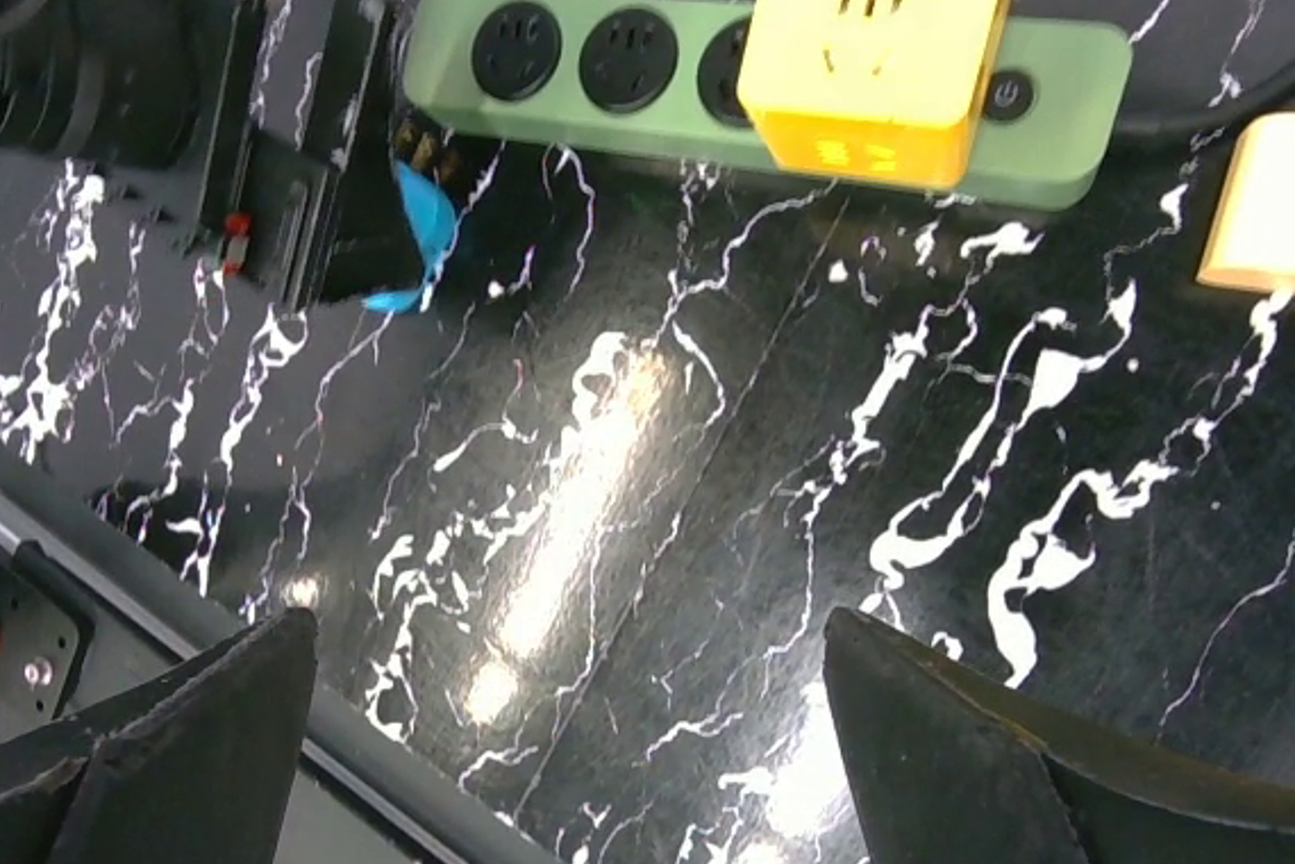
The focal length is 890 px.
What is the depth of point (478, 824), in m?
0.39
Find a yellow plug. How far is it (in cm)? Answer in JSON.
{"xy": [869, 48], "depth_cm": 22.2}
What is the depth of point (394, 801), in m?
0.41
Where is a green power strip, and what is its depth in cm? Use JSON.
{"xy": [1059, 76], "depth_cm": 26.0}
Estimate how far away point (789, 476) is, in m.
0.33
